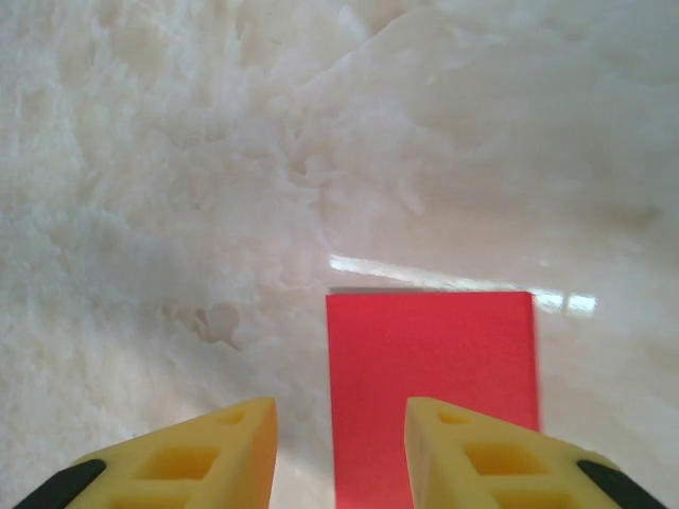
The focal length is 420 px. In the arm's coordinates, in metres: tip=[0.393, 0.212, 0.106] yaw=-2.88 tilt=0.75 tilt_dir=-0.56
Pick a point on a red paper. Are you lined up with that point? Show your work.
Red paper: pixel (460, 349)
Going straight down, the gripper lands at: (463, 356)
Error right in the picture ≈ -0.001 m
Error up in the picture ≈ 0.003 m
Picture right, in the arm's axes = (cos(yaw), sin(yaw)) = (cos(-2.88), sin(-2.88)) = (-0.966, -0.259)
Picture up, in the arm's axes = (-sin(yaw), cos(yaw)) = (0.259, -0.966)
Move = error right * picture right + error up * picture up = -0.001 * (-0.966, -0.259) + 0.003 * (0.259, -0.966) = (0.002, -0.003) m
Target = tip + move = (0.393, 0.212) + (0.002, -0.003) = (0.395, 0.209) m
Length of the move = sqrt(0.002^2 + (-0.003)^2) = 0.004 m
Lined up (within 0.02 m)? 0.004 < 0.02, so yes
